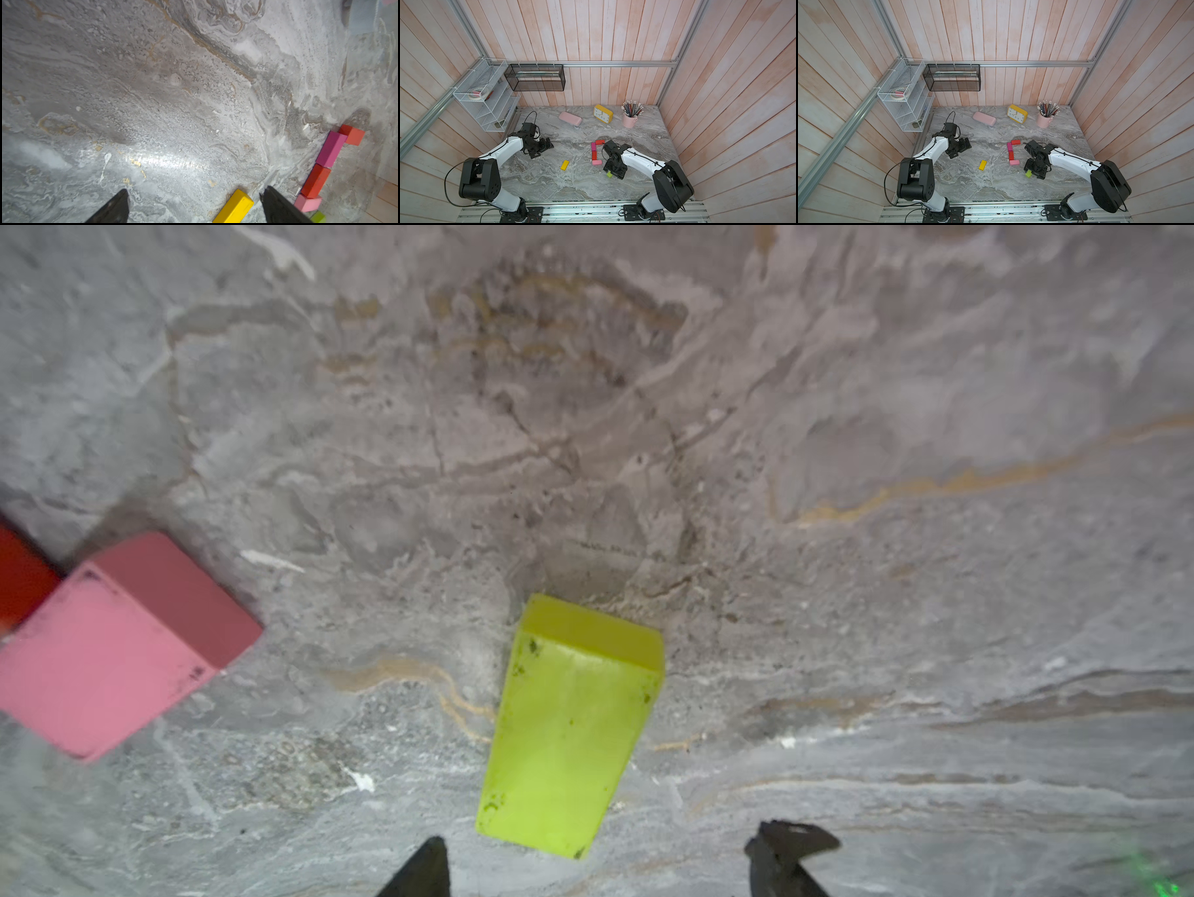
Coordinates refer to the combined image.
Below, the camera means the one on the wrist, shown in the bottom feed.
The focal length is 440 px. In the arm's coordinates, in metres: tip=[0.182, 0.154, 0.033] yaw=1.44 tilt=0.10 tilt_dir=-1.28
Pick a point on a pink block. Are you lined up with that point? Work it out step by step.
Pink block: at (114, 645)
Spot straight below the gripper: (609, 827)
Gap right in the picture: about -0.101 m
Gap up in the picture: about 0.041 m
Picture right, in the arm's axes = (cos(yaw), sin(yaw)) = (cos(1.44), sin(1.44)) = (0.130, 0.991)
Picture up, in the arm's axes = (-sin(yaw), cos(yaw)) = (-0.991, 0.130)
Move = gap right * picture right + gap up * picture up = -0.101 * (0.130, 0.991) + 0.041 * (-0.991, 0.130) = (-0.054, -0.095) m
New position = tip + move = (0.182, 0.154) + (-0.054, -0.095) = (0.128, 0.059) m
Distance to move = sqrt((-0.054)^2 + (-0.095)^2) = 0.109 m
Lined up (within 0.02 m)? 0.109 >= 0.02, so no
